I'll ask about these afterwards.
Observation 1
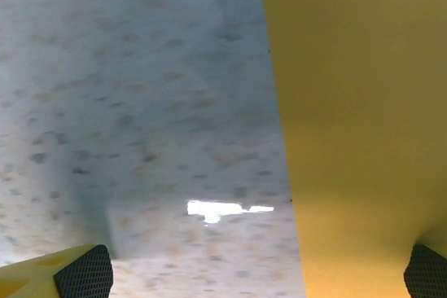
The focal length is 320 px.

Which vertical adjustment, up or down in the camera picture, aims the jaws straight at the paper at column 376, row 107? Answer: up
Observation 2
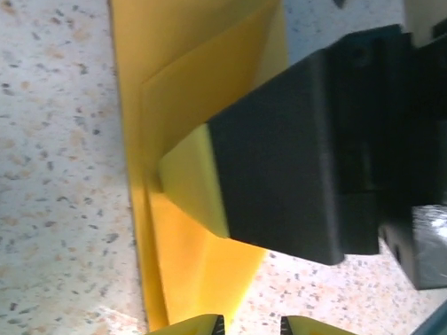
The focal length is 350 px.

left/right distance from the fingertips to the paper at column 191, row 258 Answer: left: 2.6 centimetres
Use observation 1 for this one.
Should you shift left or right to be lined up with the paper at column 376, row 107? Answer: right
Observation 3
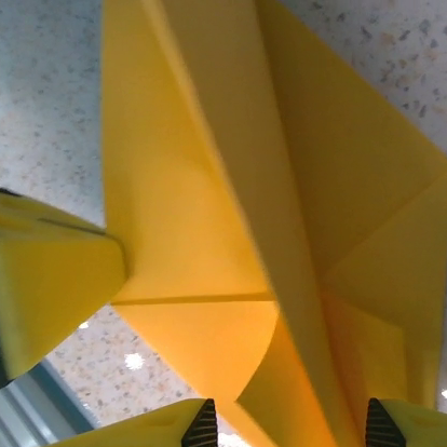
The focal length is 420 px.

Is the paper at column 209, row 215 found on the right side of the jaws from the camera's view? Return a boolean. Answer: false
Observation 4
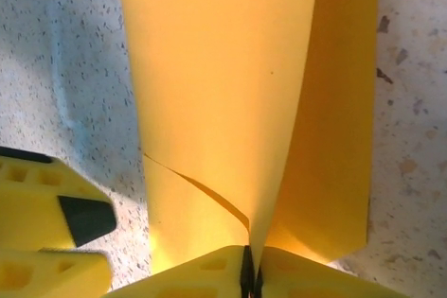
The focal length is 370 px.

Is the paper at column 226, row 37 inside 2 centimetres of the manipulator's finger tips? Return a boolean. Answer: false
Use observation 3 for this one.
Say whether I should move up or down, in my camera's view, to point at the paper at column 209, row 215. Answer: up
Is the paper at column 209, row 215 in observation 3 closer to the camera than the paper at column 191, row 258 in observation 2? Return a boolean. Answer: true
